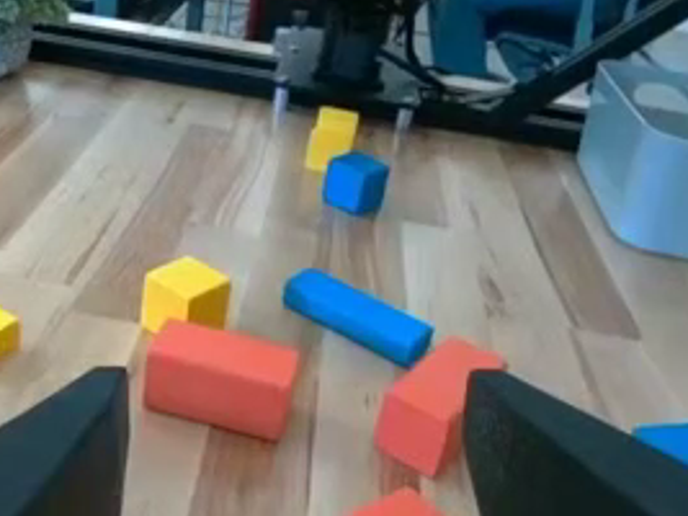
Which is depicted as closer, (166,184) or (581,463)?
(581,463)

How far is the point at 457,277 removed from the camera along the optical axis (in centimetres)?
51.4

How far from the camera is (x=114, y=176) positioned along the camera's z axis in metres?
0.545

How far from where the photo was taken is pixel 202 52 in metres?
0.779

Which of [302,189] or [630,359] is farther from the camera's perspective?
[302,189]

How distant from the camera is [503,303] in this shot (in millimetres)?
495

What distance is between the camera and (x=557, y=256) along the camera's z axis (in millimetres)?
566

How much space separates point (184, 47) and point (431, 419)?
1.773 feet

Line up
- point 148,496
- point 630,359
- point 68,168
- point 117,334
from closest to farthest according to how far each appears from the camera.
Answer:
point 148,496
point 117,334
point 630,359
point 68,168

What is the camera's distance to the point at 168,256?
0.469 metres

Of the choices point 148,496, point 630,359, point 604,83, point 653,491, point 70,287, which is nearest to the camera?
point 653,491

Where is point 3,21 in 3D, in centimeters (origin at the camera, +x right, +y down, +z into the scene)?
(-25.6, -17.8, 60.2)

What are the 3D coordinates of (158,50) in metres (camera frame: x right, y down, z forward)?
(-0.176, -0.196, 0.774)

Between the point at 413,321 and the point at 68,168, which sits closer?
the point at 413,321

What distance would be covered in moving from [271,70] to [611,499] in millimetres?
734

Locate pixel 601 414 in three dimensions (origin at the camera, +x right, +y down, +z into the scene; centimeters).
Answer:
(12.1, 7.5, 41.6)

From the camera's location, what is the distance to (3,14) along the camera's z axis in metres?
0.595

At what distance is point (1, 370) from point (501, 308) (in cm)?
27.5

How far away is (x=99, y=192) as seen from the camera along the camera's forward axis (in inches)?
20.53

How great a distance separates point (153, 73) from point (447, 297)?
0.387m

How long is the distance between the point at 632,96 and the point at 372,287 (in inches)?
14.73

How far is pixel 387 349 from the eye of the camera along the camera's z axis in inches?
16.47
